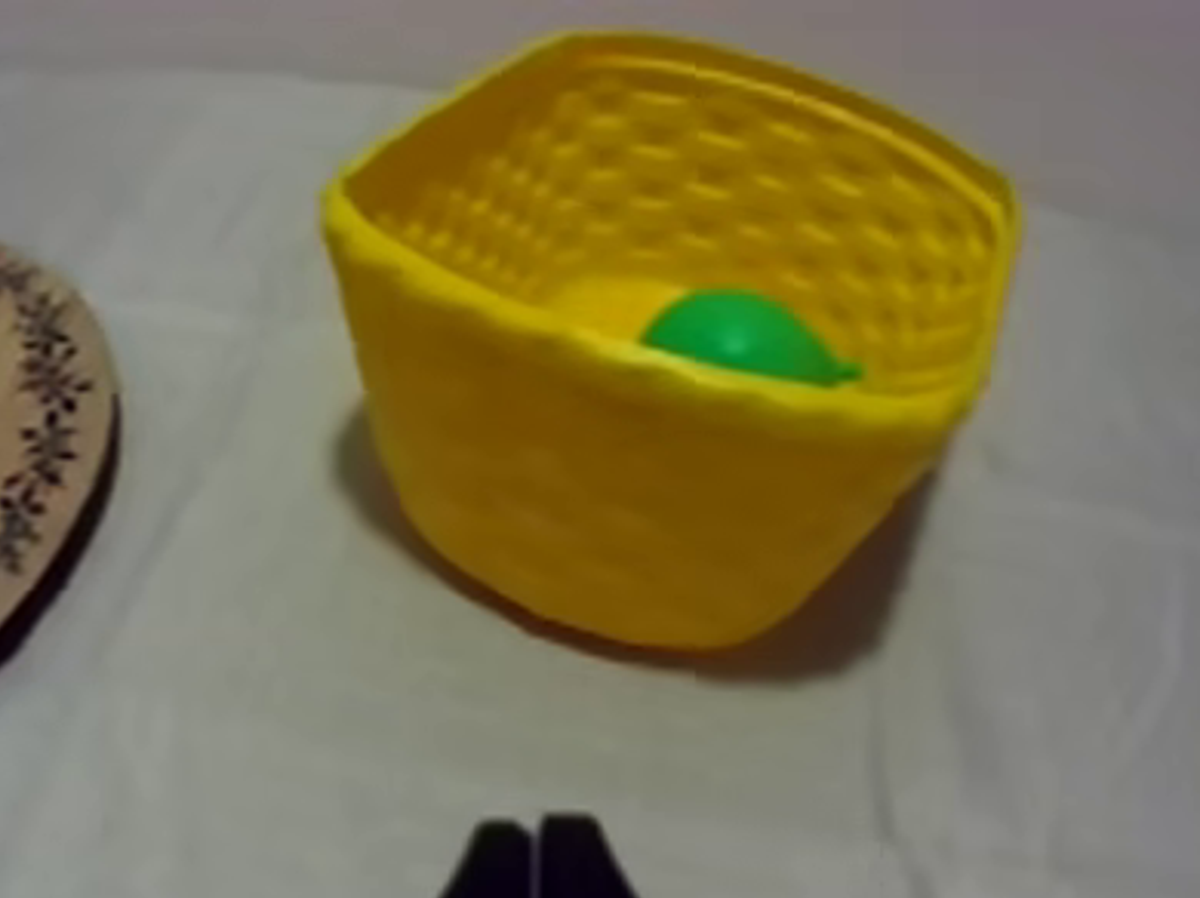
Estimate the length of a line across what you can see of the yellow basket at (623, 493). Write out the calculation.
Real span ~ 16.2 cm
Opposite edges: (324, 230), (949, 438)
Apparent span = sqrt((949 - 324)**2 + (438 - 230)**2) = 659 px
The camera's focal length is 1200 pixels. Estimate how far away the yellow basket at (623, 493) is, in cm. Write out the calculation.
Depth = focal length * real span / apparent span = 1200 * 16.2 / 659 = 29.5 cm
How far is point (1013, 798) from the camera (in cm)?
33.1
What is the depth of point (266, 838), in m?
0.287
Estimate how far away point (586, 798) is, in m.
0.311
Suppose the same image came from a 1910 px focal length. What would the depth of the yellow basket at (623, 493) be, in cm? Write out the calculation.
Depth = focal length * real span / apparent span = 1910 * 16.2 / 659 = 47.0 cm
